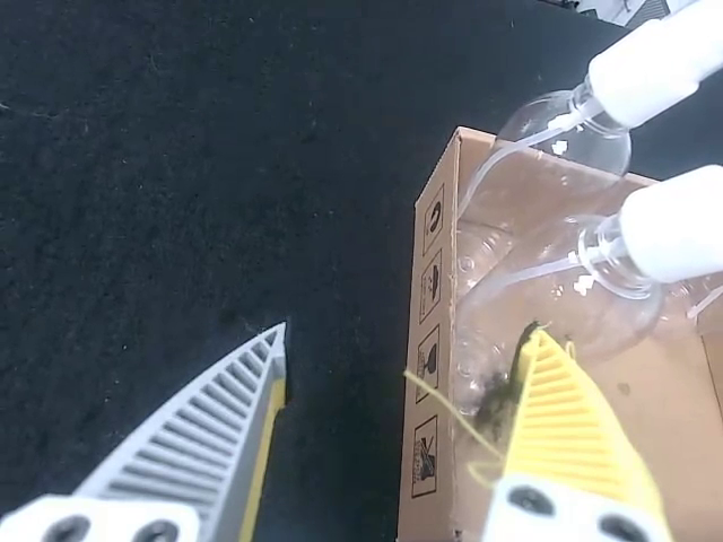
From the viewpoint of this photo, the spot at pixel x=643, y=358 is 225 mm away.
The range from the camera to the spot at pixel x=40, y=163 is 208 mm.
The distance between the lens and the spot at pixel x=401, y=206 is 241 mm.
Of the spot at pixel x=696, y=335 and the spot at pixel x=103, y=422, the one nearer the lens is the spot at pixel x=103, y=422.
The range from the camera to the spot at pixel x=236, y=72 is 257 mm.
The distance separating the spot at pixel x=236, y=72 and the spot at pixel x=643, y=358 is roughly 231 mm.
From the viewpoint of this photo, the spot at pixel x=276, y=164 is 236 mm away.
